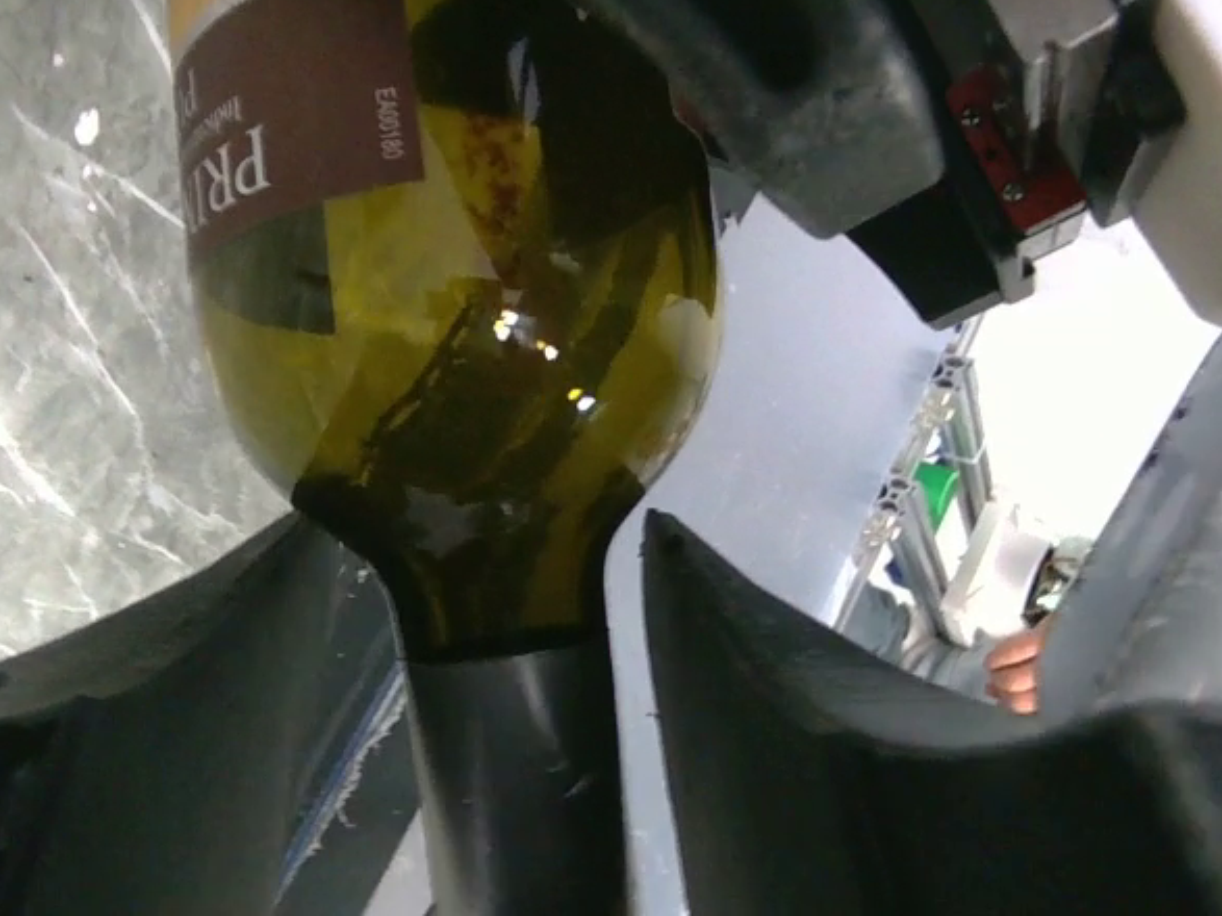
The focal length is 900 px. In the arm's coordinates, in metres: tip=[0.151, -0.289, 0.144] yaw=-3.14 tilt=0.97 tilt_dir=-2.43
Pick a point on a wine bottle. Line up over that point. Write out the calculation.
Wine bottle: pixel (452, 265)
Where the gripper would land: (124, 376)
Offset right in the image ≈ -0.029 m (as if seen from straight overhead; perspective puts the point's pixel right of the landing spot)
Offset up in the image ≈ 0.049 m
Image right, in the arm's axes = (cos(yaw), sin(yaw)) = (cos(-3.14), sin(-3.14)) = (-1.000, -0.002)
Image up, in the arm's axes = (-sin(yaw), cos(yaw)) = (0.002, -1.000)
Move = offset right · image right + offset up · image up = -0.029 · (-1.000, -0.002) + 0.049 · (0.002, -1.000) = (0.029, -0.049) m
New position = tip + move = (0.151, -0.289) + (0.029, -0.049) = (0.180, -0.338) m
Distance to move = √(0.029² + (-0.049)²) = 0.057 m
Lined up before the move (within 0.02 m)? 0.057 ≥ 0.02, so no
